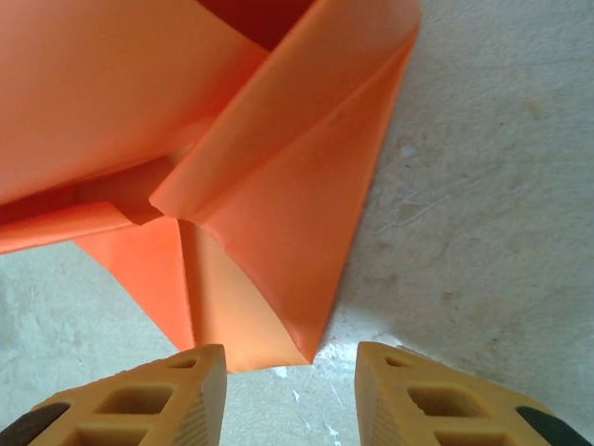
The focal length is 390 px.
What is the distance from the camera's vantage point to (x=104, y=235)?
0.457ft

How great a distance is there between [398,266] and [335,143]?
0.114 feet

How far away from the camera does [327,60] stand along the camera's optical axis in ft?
0.26

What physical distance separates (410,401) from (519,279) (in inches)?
1.63

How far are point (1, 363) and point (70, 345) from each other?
65 mm

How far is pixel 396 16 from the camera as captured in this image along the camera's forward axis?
3.11 inches

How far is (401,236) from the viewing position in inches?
3.84

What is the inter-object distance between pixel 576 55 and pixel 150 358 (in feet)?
0.51

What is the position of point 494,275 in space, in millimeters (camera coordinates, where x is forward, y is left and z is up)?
(90, -45, -12)

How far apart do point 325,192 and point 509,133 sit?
0.04 metres

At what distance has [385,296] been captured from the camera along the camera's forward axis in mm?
102

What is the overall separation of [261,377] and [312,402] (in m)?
0.02

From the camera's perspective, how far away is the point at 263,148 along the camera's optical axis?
3.69 inches

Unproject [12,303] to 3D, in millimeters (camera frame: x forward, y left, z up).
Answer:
(184, 136, -39)

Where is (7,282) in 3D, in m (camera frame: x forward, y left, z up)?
(0.182, 0.137, -0.028)

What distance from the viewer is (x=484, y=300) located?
3.62 inches

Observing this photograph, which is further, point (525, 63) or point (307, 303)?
point (307, 303)

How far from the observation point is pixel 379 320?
104 millimetres

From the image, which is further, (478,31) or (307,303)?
(307,303)

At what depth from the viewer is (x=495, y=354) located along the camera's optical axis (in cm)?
9.3
